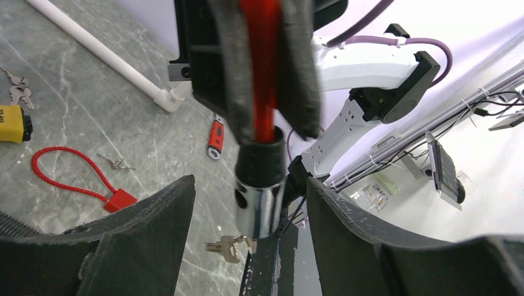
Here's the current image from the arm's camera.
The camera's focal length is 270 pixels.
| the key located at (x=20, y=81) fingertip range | 43cm. |
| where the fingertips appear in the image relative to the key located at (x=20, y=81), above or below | Below. |
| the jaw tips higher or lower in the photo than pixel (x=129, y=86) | Lower. |
